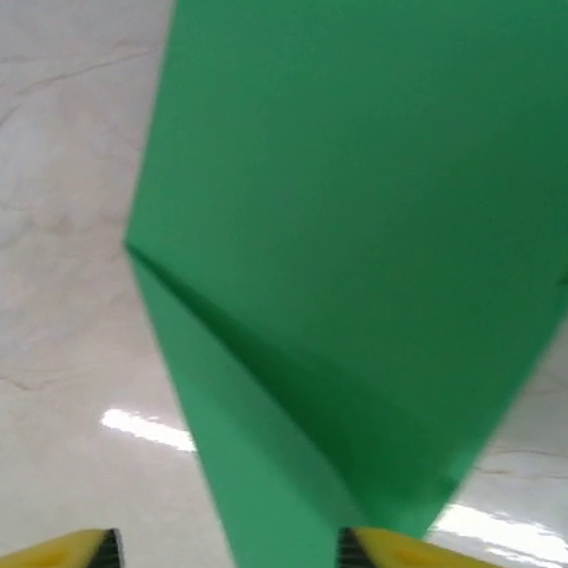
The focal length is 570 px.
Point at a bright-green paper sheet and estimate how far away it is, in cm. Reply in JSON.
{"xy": [380, 171], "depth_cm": 12.5}
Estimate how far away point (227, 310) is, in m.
0.142
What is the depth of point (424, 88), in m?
0.119
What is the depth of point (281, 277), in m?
0.136
